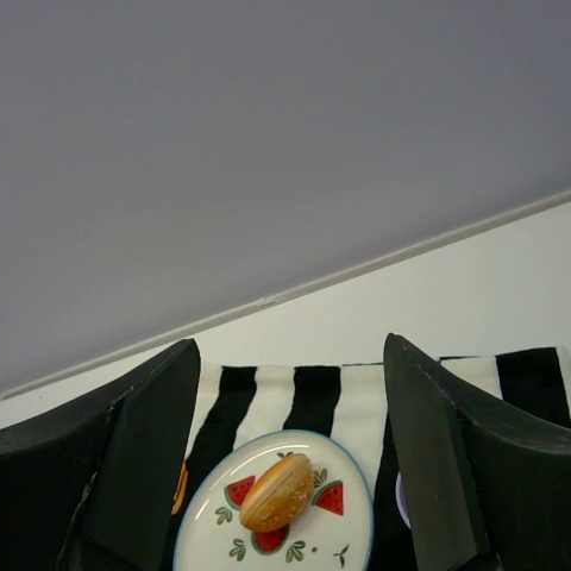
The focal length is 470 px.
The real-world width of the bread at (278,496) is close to 0.047 m.
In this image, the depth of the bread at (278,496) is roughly 0.428 m.
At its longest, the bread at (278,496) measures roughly 0.080 m.
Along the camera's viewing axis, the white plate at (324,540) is 0.422 m out.
